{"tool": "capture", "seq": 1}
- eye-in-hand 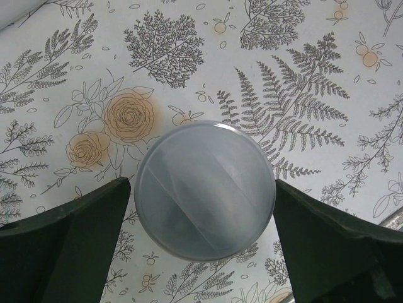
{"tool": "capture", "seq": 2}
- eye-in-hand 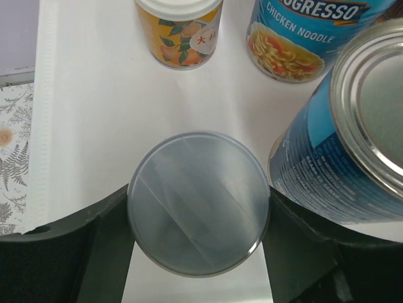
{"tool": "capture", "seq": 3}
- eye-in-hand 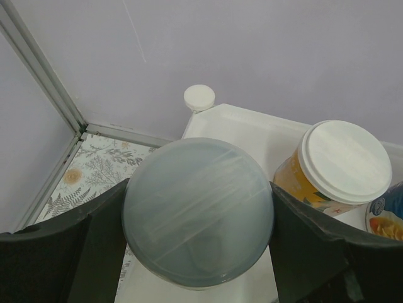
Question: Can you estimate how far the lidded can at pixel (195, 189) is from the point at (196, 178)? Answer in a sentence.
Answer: It comes to 0.6 cm.

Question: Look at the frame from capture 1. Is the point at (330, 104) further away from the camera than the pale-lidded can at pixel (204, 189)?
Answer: yes

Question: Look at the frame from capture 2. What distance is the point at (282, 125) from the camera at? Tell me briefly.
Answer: About 20.9 cm.

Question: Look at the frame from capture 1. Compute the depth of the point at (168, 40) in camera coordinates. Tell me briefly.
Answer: Roughly 18.9 cm from the viewpoint.

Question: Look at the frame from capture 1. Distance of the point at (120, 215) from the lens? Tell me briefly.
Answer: 13.8 cm, roughly.

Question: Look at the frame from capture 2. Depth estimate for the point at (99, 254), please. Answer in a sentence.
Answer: I'd say 8.8 cm.

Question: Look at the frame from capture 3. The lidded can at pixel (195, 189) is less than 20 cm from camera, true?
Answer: yes

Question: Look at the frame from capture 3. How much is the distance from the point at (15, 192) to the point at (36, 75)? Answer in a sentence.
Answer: My estimate is 25.0 cm.

